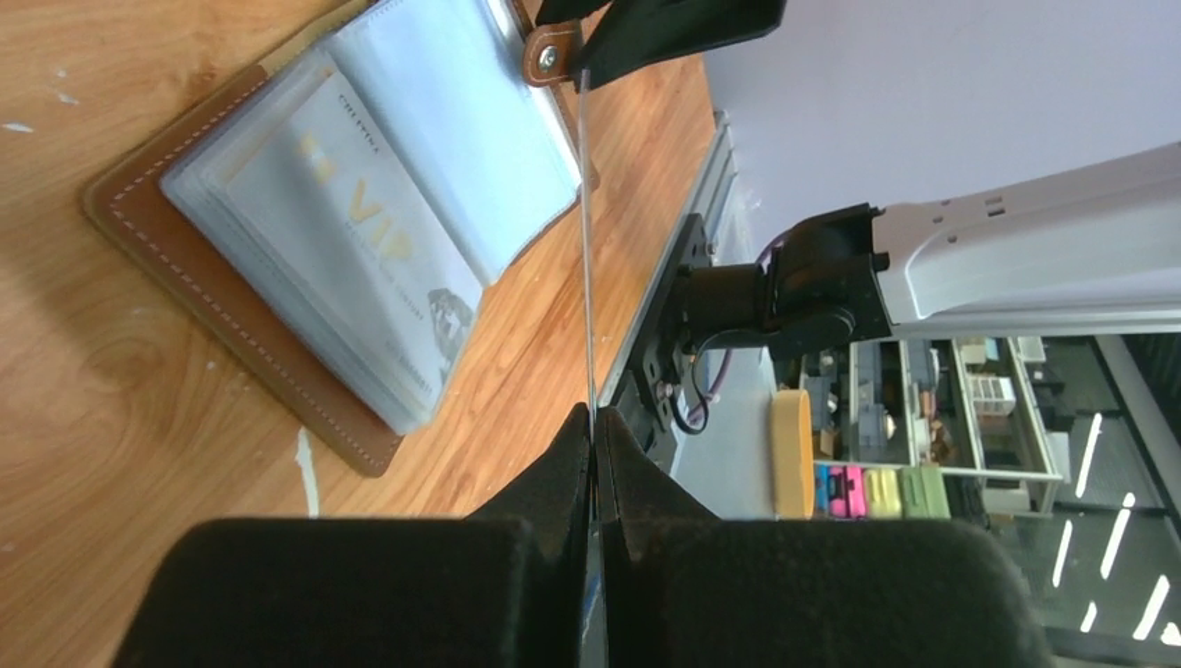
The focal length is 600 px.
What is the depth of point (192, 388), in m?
0.135
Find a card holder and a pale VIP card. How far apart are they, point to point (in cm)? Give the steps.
Card holder: at (133, 212), depth: about 12.1 cm
Pale VIP card: at (326, 194), depth: about 15.4 cm
Offset in the image plane: about 2.8 cm
Depth offset = 15.4 - 12.1 = 3.3 cm
Straight-line distance = sqrt(offset in the image plane^2 + depth offset^2) = sqrt(2.8^2 + 3.3^2) = 4.3 cm
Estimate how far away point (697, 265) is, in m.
0.497
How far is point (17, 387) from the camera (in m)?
0.108
